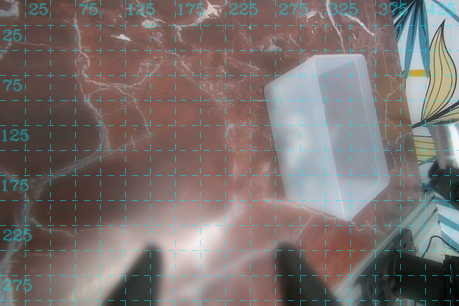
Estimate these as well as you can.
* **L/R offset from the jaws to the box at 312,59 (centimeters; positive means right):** +8.4
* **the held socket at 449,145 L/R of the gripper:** right
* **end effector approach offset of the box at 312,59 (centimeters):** 13.6
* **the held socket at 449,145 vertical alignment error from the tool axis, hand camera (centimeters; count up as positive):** +0.8
